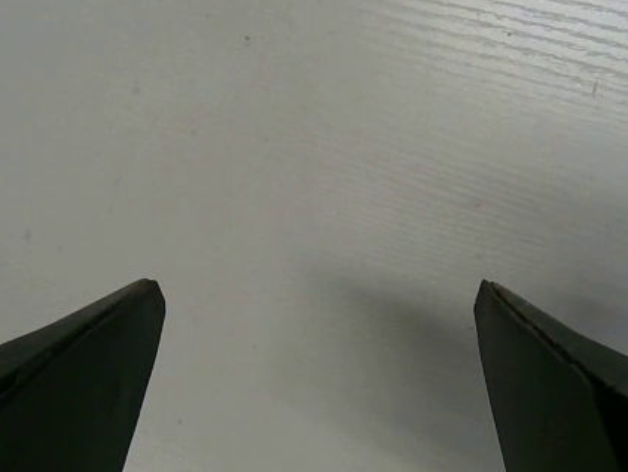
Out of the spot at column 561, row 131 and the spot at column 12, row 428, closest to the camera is the spot at column 12, row 428.
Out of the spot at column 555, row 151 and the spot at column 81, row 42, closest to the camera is the spot at column 555, row 151.
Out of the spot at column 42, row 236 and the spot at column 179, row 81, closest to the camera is the spot at column 179, row 81.
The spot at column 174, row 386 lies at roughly 12.7in from the camera.
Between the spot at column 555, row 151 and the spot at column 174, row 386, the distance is 9.0in.
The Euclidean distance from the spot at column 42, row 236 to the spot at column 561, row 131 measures 11.3in.
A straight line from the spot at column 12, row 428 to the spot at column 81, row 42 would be 10.7in long.
